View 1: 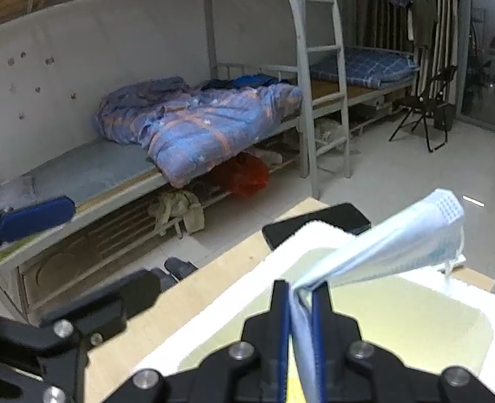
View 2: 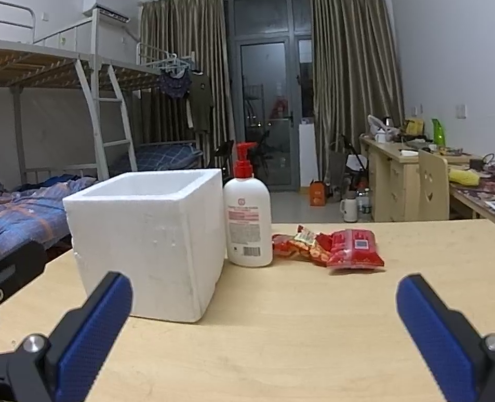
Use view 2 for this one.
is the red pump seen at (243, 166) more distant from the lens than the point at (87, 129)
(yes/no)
no
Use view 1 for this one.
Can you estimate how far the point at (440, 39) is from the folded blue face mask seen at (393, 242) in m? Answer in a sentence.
They're about 3.57 m apart.
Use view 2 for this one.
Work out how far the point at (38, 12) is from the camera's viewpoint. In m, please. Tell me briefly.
Looks like 2.14 m.
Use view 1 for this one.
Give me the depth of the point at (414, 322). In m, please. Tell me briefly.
Maybe 0.19 m.
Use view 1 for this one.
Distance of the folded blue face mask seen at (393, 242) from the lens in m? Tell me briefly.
0.11 m from the camera.
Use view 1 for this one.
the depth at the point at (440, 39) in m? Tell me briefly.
About 2.53 m from the camera.
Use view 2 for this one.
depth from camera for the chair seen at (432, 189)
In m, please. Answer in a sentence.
It's about 1.02 m away.
